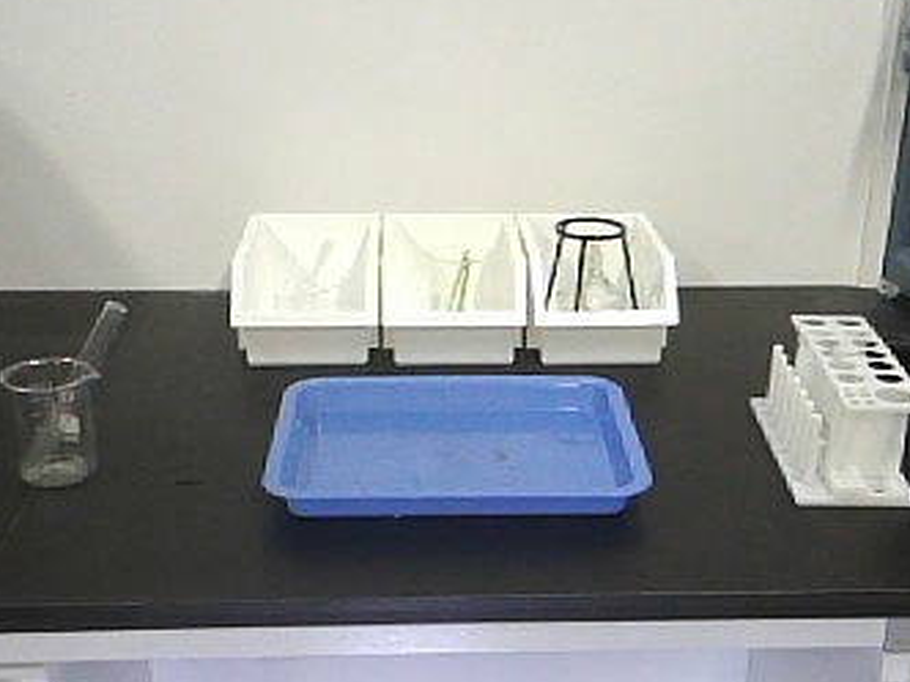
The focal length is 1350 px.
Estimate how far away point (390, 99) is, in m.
1.592
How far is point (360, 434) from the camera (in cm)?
128.9
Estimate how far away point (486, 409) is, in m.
1.339
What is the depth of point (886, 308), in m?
1.641
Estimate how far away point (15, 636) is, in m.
1.050
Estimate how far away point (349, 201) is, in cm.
163.3
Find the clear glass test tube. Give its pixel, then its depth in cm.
(72, 423), 121.0 cm
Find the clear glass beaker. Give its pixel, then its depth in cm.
(58, 442), 121.6 cm
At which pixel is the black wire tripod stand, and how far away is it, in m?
(582, 231), 1.588 m
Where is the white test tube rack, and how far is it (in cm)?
(831, 414), 116.6 cm
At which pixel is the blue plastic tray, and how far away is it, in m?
(338, 445), 1.283 m
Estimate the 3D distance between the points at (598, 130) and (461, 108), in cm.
16.6
